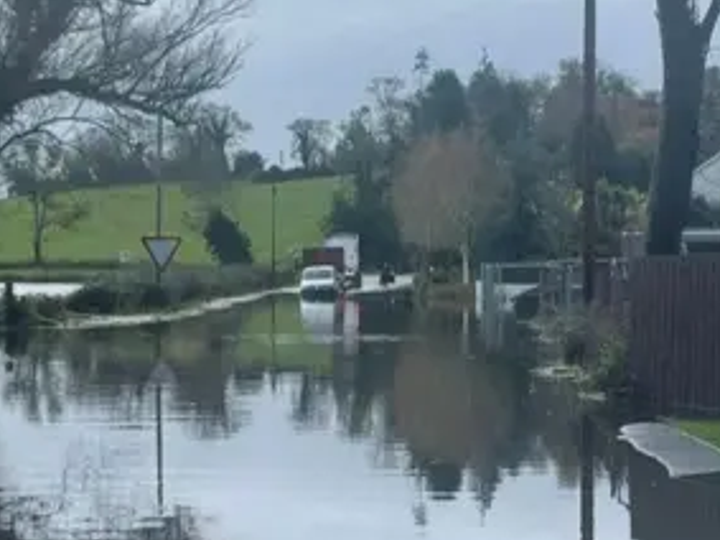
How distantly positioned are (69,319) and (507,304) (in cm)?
1819

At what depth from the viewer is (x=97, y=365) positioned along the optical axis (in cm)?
3866

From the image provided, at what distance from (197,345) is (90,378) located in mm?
12818

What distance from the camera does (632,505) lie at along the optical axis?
16445 mm

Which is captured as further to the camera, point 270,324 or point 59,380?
point 270,324

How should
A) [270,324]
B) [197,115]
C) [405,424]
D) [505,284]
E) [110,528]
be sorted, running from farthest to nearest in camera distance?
[505,284], [270,324], [197,115], [405,424], [110,528]

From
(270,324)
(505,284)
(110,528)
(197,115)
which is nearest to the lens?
(110,528)

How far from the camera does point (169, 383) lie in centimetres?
3269

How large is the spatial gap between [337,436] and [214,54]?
25.7 metres

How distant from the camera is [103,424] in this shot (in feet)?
81.3

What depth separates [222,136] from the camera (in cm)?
5335

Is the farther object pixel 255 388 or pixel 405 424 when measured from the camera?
pixel 255 388

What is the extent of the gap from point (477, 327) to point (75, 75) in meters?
17.2

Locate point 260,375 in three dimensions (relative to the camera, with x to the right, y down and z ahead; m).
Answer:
(-1.71, 1.81, 34.83)

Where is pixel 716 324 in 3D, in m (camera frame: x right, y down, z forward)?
(4.55, 0.70, 25.94)

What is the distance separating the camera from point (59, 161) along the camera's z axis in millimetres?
57411

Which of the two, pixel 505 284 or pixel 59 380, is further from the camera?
pixel 505 284

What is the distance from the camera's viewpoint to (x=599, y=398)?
94.9 ft

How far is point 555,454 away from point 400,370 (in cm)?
1540

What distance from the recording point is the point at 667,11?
29874mm

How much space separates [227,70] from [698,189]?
2935 centimetres

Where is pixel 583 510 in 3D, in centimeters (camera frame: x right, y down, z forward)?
(179, 192, 1625)

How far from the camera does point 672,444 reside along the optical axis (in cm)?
2043
